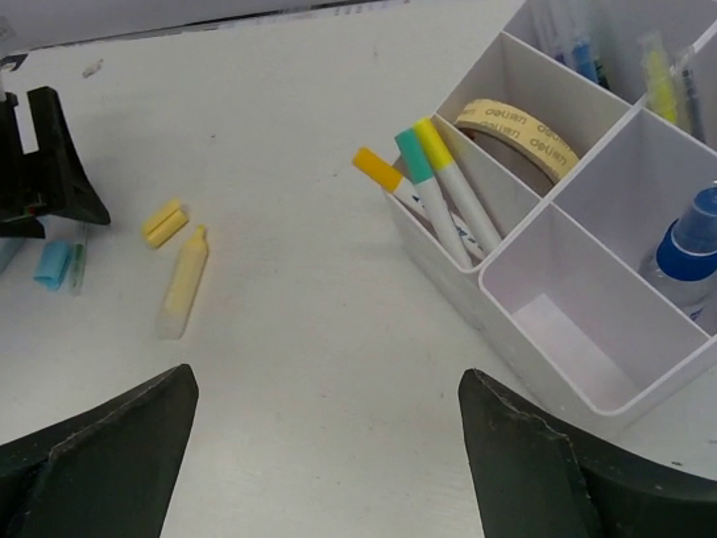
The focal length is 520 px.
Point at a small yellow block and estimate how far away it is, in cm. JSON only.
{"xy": [170, 218], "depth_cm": 44.6}
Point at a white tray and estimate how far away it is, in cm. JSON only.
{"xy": [556, 299], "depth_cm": 31.0}
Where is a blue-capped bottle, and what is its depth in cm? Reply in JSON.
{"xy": [683, 269], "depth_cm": 20.6}
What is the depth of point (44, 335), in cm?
44.7
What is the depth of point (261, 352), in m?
0.37
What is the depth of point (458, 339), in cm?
33.1
